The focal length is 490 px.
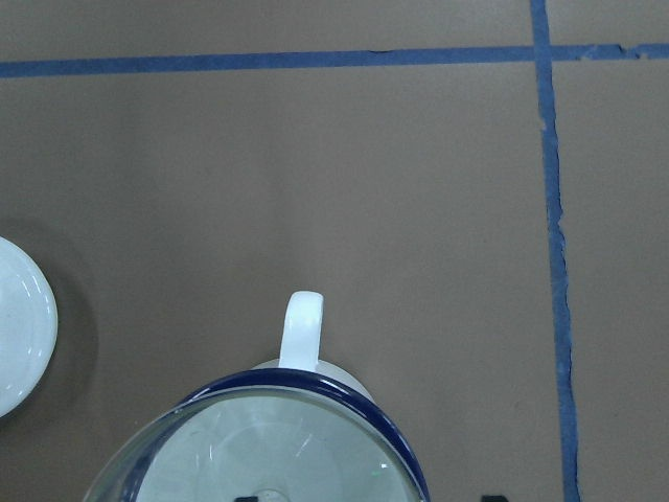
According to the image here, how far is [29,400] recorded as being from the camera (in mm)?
265

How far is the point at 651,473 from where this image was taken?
0.264 m

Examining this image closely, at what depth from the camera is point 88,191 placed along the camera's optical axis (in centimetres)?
27.6

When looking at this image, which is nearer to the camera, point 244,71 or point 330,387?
point 330,387

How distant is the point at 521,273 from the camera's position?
0.897 feet

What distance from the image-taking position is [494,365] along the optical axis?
269 mm

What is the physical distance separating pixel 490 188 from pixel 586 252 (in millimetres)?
65

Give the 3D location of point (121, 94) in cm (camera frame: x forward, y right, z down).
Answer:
(28.1, -12.3, -9.2)

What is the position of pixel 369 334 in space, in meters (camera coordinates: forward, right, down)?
(0.270, 0.019, 0.045)

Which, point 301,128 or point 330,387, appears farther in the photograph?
point 301,128

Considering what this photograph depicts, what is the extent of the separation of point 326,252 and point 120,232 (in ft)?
0.383

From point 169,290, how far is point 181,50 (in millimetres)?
139

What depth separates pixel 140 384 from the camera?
266 mm

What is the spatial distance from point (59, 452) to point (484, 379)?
23.5cm

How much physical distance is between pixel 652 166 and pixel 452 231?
0.403 feet

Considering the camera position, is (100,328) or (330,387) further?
(100,328)

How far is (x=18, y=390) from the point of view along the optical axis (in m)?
0.260

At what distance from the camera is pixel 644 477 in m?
0.264

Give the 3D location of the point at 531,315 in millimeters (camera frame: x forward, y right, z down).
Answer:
(272, 110, 34)

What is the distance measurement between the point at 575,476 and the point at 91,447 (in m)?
0.264

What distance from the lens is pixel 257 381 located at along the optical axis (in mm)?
170
